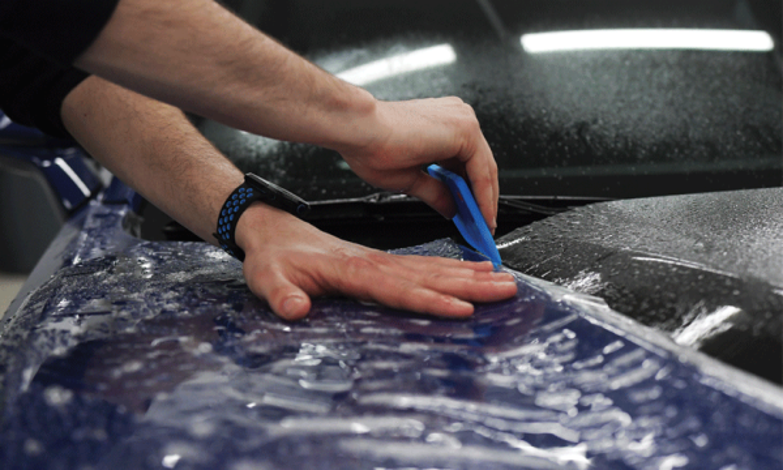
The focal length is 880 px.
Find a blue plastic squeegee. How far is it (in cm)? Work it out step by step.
Position in the image: (467, 214)
Endpoints: (436, 165), (497, 266)
Size in the image = √((497 − 436)² + (266 − 165)²) = 118 px
Real size ≈ 8.2 cm
Distance from the camera = focal length × real size ÷ size in the image = 880 × 8.2 ÷ 118 = 61.2 cm
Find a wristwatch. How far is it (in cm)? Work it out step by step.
Position in the image: (245, 200)
Endpoints: (213, 234), (285, 189)
Size in the image = √((285 − 213)² + (234 − 189)²) = 85 px
Real size ≈ 5.8 cm
Distance from the camera = focal length × real size ÷ size in the image = 880 × 5.8 ÷ 85 = 60.0 cm
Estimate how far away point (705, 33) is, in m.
0.844
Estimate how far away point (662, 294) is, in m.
0.492
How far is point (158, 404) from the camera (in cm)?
41.9
